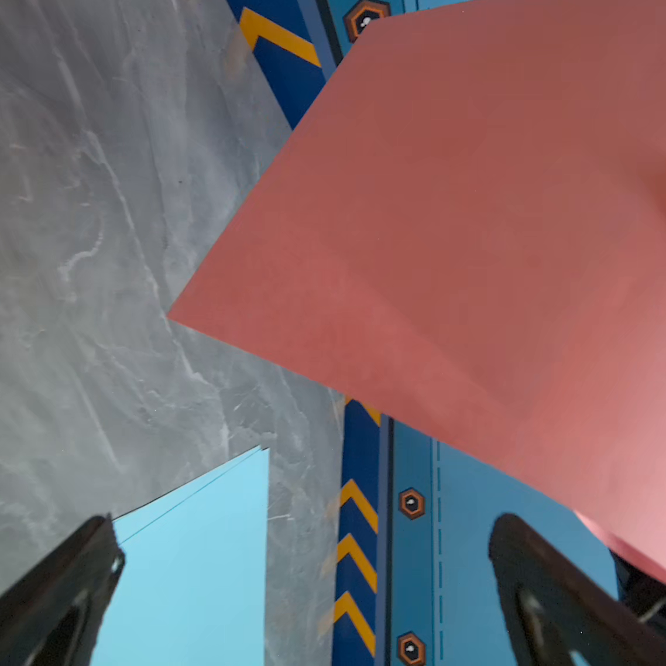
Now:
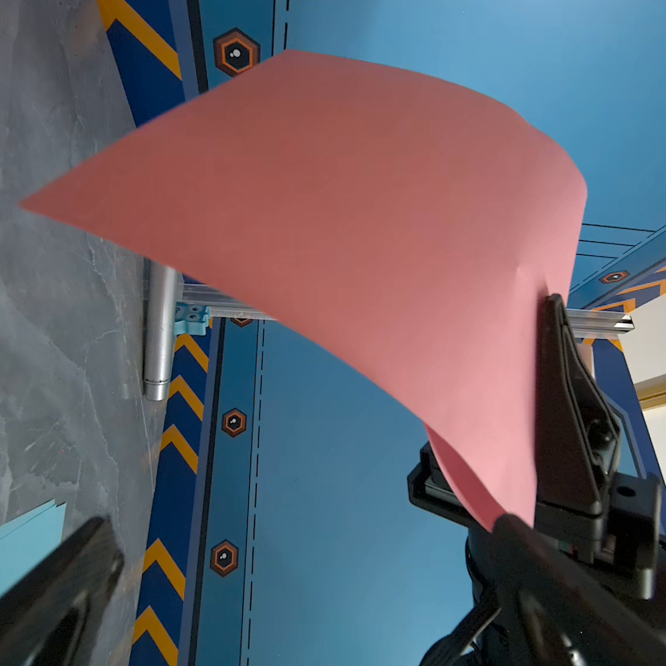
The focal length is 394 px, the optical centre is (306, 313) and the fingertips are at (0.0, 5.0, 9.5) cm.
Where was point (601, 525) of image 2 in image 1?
out of view
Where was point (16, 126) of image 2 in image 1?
[195, 170]
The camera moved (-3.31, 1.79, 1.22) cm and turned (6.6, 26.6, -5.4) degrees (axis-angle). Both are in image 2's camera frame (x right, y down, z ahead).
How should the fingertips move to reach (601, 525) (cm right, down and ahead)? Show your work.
Match in image 1: out of view, so can't triangulate
Depth: about 15.2 cm
Right of the camera: about 11.4 cm
Down from the camera: about 7.7 cm
From the fingertips = (right, down, depth) - fingertips = (11.4, 7.7, 15.2) - (0.0, 5.0, 9.5) = (11.4, 2.7, 5.7) cm
Between the fingers? no
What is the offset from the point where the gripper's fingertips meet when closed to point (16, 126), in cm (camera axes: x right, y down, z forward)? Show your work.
Match in image 1: (195, 170)
Lens distortion: small
Corrected for the turn = (195, 170) rotated by (-6.6, -26.6, 5.4) degrees = (-24, 166)
Parallax in x = -24 - 16 = -40 px
Pixels from centre = -24 - 306 = -330 px
Depth = (focal length * move right - pixels from centre * move ahead) / parallax = (394 * (-3.31) - (-330) * 1.22) / (-40) = (-1304.14 - (-402.6)) / (-40) = -901.54 / (-40) = 22.5 cm
Right of the camera: about -16.6 cm
Down from the camera: about -10.0 cm
From the fingertips = (right, down, depth) - fingertips = (-16.6, -10.0, 22.5) - (0.0, 5.0, 9.5) = (-16.6, -15.0, 13.0) cm
Between the fingers? no
